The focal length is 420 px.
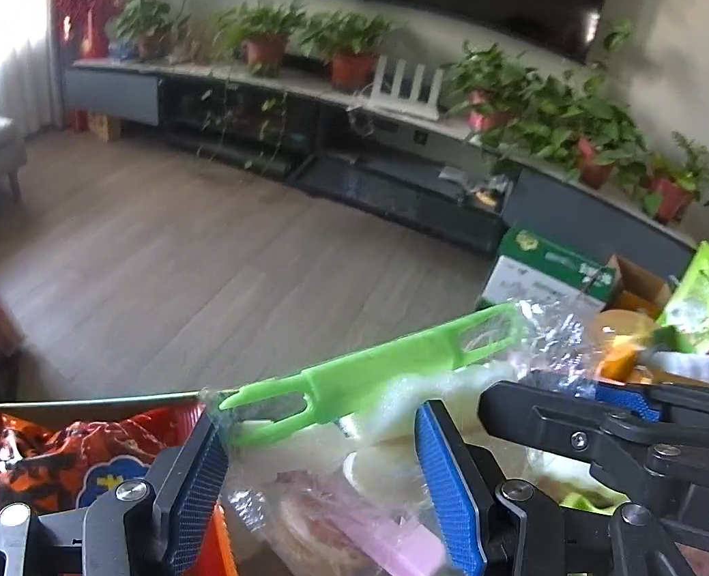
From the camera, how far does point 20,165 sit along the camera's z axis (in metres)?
1.207

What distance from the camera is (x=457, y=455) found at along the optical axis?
0.087 m

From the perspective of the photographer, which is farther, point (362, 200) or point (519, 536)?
point (362, 200)

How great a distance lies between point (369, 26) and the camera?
1191mm

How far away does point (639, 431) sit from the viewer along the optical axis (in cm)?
8.5

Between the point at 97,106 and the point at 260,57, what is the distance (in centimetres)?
89.9

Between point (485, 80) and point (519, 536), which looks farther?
point (485, 80)

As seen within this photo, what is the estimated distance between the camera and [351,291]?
120.6 cm

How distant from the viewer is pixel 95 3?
134.3 centimetres

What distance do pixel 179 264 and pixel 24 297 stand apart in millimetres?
488

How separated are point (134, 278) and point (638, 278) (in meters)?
1.499

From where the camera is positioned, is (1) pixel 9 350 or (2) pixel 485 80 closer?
(1) pixel 9 350

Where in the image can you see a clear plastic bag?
(332, 435)

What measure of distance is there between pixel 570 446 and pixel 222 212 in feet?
4.717

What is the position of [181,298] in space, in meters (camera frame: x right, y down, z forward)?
(-0.462, 0.027, 1.058)

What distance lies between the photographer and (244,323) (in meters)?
1.035

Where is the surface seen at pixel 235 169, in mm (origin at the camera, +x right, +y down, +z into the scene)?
(-493, -497, 1661)

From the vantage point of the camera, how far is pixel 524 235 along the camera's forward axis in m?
1.155
